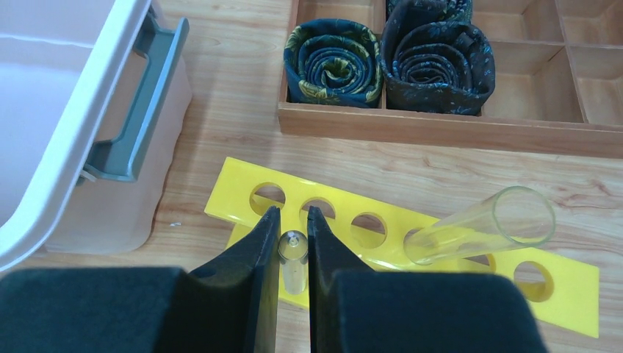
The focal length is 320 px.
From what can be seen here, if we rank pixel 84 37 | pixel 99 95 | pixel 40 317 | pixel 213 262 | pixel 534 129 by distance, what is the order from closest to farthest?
pixel 40 317 < pixel 213 262 < pixel 99 95 < pixel 534 129 < pixel 84 37

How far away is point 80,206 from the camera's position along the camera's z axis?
17.1 cm

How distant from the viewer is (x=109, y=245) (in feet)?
0.72

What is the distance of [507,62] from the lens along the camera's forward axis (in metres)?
0.31

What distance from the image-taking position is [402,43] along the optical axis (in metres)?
0.27

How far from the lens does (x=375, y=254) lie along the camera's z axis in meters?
0.18

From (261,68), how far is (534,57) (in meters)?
0.27

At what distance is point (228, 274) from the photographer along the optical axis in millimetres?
72

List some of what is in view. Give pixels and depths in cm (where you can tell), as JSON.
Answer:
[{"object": "small clear tube", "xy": [292, 257]}, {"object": "yellow rack", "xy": [341, 209], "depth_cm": 18.9}]

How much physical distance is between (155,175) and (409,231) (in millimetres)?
205

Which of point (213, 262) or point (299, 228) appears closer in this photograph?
point (213, 262)

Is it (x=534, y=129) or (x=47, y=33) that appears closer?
(x=534, y=129)

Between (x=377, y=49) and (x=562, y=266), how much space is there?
0.20m

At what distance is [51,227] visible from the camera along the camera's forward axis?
0.459 ft

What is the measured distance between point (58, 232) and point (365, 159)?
0.766 ft

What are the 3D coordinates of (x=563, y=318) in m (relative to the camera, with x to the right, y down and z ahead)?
(0.138, 0.078, 0.169)

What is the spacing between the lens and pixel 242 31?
0.35 metres

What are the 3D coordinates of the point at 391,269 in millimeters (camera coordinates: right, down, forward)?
(47, 54, 179)
